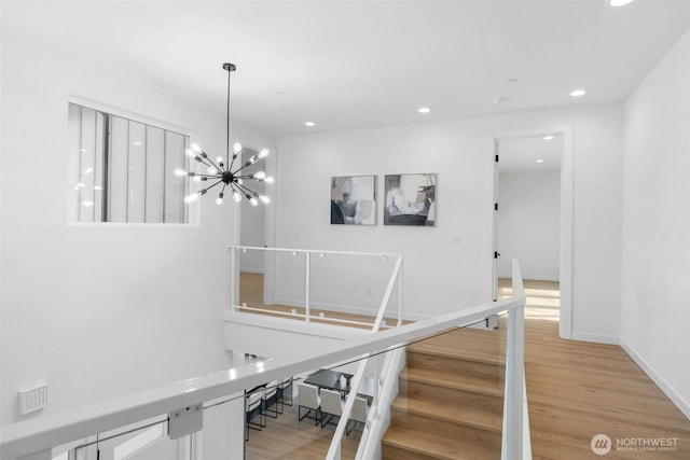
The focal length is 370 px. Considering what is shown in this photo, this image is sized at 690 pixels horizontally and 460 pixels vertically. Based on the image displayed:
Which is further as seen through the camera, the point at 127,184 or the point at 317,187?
the point at 317,187

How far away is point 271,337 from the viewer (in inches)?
181

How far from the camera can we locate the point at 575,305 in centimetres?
420

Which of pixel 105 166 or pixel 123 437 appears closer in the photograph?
pixel 123 437

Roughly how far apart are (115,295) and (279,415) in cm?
331

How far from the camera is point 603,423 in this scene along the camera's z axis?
241 cm

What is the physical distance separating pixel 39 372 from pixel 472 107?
4.91 meters

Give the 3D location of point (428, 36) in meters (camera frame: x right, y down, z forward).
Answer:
(0.62, -1.44, 2.71)

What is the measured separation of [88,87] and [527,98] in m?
4.35

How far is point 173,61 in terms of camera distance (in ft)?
10.5

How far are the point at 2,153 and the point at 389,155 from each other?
4.06 meters

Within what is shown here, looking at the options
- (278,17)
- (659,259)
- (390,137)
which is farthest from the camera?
(390,137)

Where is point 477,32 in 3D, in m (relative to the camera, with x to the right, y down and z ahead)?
(0.96, -1.44, 2.66)

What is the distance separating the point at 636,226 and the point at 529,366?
1726 millimetres

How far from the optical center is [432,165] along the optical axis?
493cm

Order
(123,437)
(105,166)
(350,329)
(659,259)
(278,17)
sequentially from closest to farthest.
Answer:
(123,437) < (278,17) < (659,259) < (105,166) < (350,329)

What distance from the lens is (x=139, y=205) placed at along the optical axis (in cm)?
391

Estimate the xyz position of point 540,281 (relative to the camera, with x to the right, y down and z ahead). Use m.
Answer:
(4.64, 1.23, 8.66)

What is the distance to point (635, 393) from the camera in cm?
281

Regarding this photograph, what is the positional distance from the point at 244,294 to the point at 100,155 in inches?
135

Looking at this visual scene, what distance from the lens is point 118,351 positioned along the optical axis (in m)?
3.55

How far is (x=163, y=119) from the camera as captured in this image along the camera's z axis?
4012 mm

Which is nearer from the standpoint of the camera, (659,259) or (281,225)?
(659,259)
